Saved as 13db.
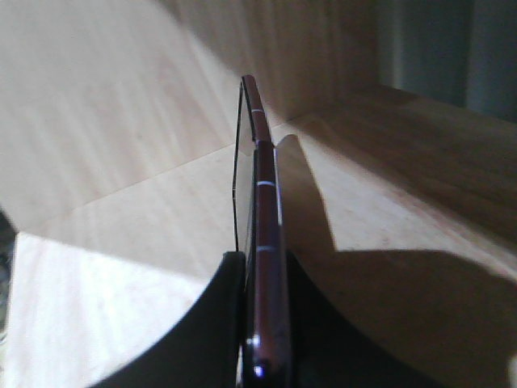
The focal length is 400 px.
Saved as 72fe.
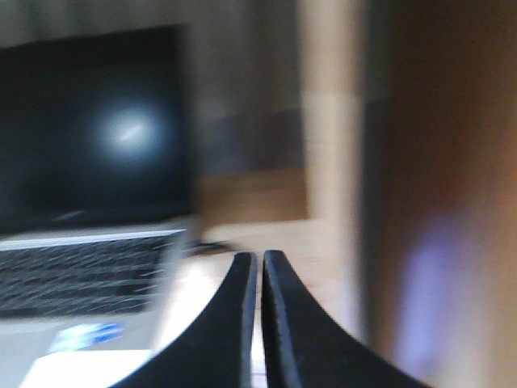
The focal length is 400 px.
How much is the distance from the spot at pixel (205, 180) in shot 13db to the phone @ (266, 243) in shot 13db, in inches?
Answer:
The distance is about 8.0 inches.
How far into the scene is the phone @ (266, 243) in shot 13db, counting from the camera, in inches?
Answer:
That's 3.6 inches.
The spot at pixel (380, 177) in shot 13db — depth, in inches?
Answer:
10.0 inches, roughly.
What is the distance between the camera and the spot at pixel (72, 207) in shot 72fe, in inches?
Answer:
Estimated at 18.6 inches.
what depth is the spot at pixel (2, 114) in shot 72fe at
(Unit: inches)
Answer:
18.5 inches or so.
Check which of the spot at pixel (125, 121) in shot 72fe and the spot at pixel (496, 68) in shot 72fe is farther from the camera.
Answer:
The spot at pixel (125, 121) in shot 72fe is further.
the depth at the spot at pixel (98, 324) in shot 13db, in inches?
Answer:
7.8 inches from the camera.
